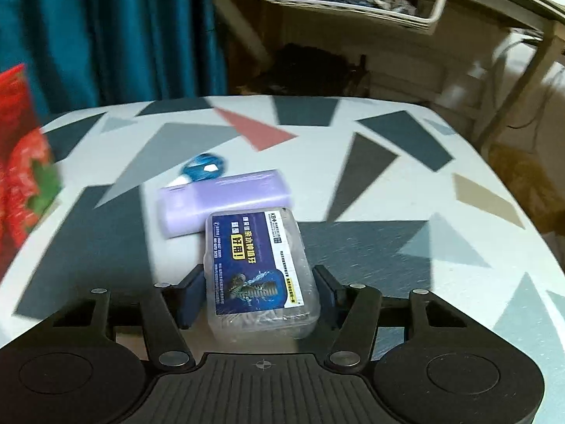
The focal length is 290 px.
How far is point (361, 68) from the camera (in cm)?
81.9
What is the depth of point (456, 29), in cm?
64.9
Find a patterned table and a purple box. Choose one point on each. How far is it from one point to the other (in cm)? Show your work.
Patterned table: at (391, 244), depth ≈ 19.6 cm
Purple box: at (223, 202), depth ≈ 19.6 cm
Gap across the image ≈ 12.4 cm
Depth gap = 19.6 − 19.6 = 0.0 cm
Straight-line distance = √(gap across the image² + depth gap²) = √(12.4² + 0.0²) = 12.4 cm
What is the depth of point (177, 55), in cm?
51.8
